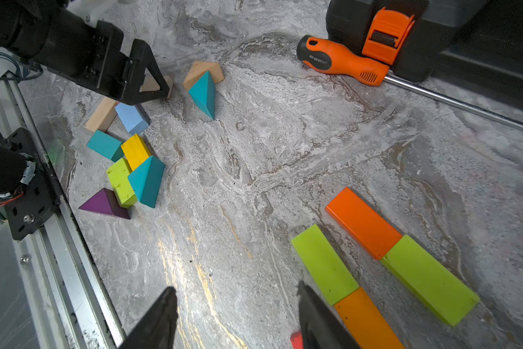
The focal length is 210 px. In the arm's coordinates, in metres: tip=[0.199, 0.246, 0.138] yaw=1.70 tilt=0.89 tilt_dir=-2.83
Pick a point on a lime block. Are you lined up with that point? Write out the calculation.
Lime block: at (428, 278)
Going straight down, the gripper lands at: (267, 286)
Error right in the image ≈ 0.133 m
Error up in the image ≈ 0.009 m
Image right, in the arm's axes = (cos(yaw), sin(yaw)) = (cos(1.70), sin(1.70)) = (-0.129, 0.992)
Image up, in the arm's axes = (-sin(yaw), cos(yaw)) = (-0.992, -0.129)
Move = error right * image right + error up * image up = 0.133 * (-0.129, 0.992) + 0.009 * (-0.992, -0.129) = (-0.026, 0.131) m
Target = tip + move = (0.199, 0.246) + (-0.026, 0.131) = (0.173, 0.377) m
Distance to move = sqrt((-0.026)^2 + 0.131^2) = 0.134 m
Lined up (within 0.02 m)? 0.134 >= 0.02, so no
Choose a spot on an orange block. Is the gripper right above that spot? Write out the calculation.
Orange block: at (363, 222)
Going straight down, the gripper lands at: (267, 286)
Error right in the image ≈ 0.093 m
Error up in the image ≈ 0.053 m
Image right, in the arm's axes = (cos(yaw), sin(yaw)) = (cos(1.70), sin(1.70)) = (-0.129, 0.992)
Image up, in the arm's axes = (-sin(yaw), cos(yaw)) = (-0.992, -0.129)
Move = error right * image right + error up * image up = 0.093 * (-0.129, 0.992) + 0.053 * (-0.992, -0.129) = (-0.065, 0.085) m
Target = tip + move = (0.199, 0.246) + (-0.065, 0.085) = (0.134, 0.331) m
Distance to move = sqrt((-0.065)^2 + 0.085^2) = 0.107 m
Lined up (within 0.02 m)? 0.107 >= 0.02, so no
